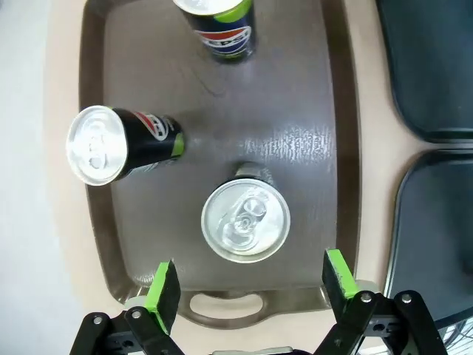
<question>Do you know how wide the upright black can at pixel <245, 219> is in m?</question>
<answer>0.052</answer>
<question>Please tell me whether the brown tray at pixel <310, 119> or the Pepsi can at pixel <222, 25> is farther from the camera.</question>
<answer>brown tray</answer>
